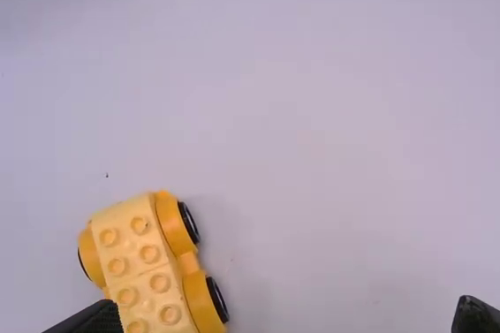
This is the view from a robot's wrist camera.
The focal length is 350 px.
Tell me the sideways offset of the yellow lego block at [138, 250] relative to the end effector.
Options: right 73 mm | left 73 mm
left 73 mm
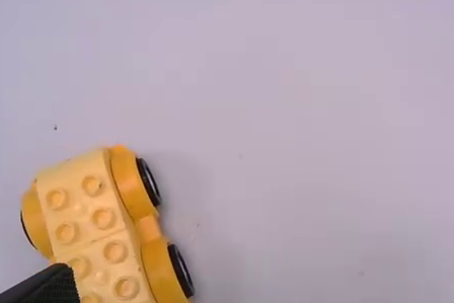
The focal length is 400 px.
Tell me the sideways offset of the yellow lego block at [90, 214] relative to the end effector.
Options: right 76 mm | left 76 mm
left 76 mm
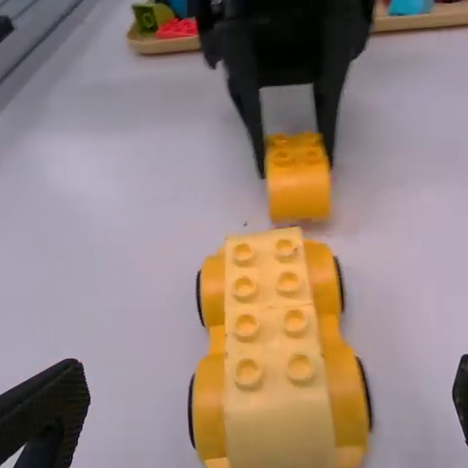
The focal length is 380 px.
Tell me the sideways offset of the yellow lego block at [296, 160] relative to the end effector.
Right 14 mm.
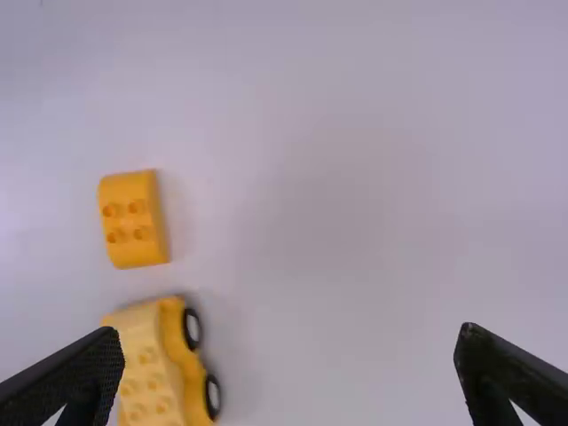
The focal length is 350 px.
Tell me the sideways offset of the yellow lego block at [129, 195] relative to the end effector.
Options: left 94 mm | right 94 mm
left 94 mm
